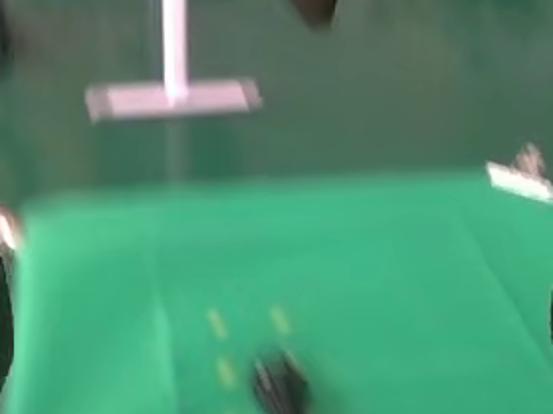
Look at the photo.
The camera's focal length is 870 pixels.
The image puts the spot at pixel column 115, row 280 at a depth of 0.776 m.
The image puts the spot at pixel column 145, row 333 at a depth of 0.728 m.
The image puts the spot at pixel column 213, row 337 at a depth of 0.729 m.
The image puts the spot at pixel column 187, row 393 at a depth of 0.680 m.
